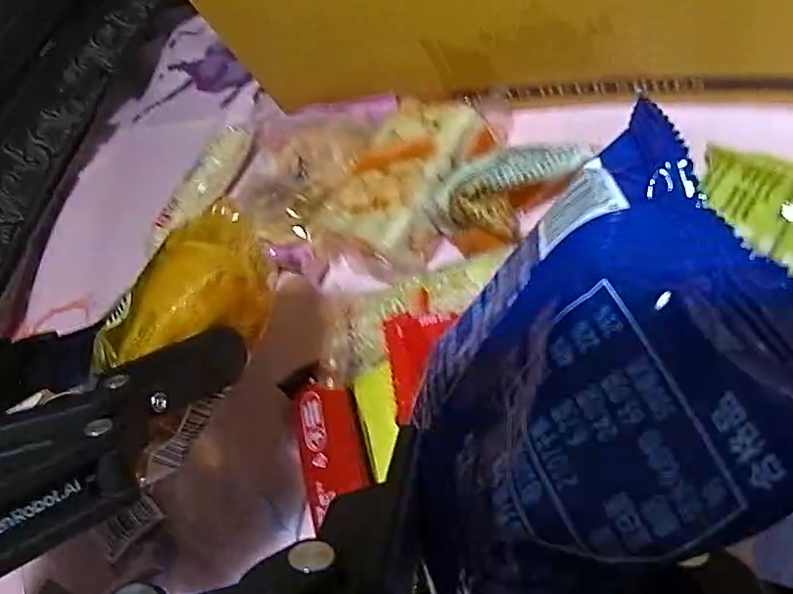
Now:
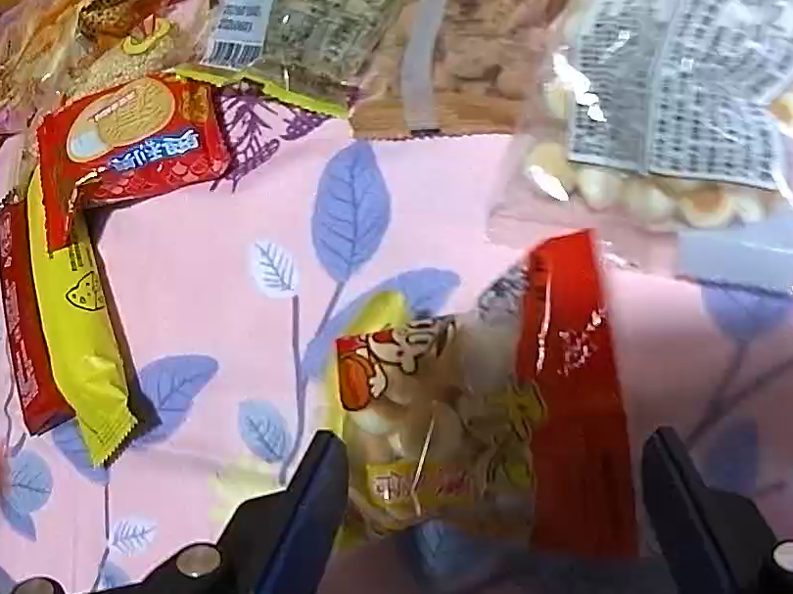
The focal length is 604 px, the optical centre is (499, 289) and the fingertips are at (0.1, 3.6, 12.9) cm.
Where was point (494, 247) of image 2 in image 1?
out of view
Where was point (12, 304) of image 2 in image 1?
[323, 513]
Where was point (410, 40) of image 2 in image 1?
out of view
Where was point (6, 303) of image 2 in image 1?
[315, 510]
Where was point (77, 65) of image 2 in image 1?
[424, 242]
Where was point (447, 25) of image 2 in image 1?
out of view
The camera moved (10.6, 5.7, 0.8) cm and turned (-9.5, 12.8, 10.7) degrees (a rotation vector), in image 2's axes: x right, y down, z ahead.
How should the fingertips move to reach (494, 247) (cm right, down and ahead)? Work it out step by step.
Same point in image 1: out of view, so can't triangulate
Depth ≈ 15.9 cm
Right of the camera = (x - centre x) * depth / focal length = (494 - 499) * 15.9 / 604 = -0.1 cm
Down from the camera = (y - centre y) * depth / focal length = (247 - 289) * 15.9 / 604 = -1.1 cm
Offset = (right, down, depth) - fingertips = (-0.1, -1.1, 15.9) - (0.1, 3.6, 12.9) = (-0.2, -4.7, 3.0) cm
If I closed now, would that point be between the fingertips? no
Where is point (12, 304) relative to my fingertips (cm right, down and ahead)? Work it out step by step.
Same point in image 1: (323, 513)
Lens distortion: too large to triangulate
Depth ≈ 18.4 cm
Right of the camera ≈ -19.6 cm
Down from the camera ≈ 0.6 cm
Offset = (right, down, depth) - fingertips = (-19.6, 0.6, 18.4) - (0.1, 3.6, 12.9) = (-19.7, -3.0, 5.5) cm
If I closed now, would that point be between the fingertips? no
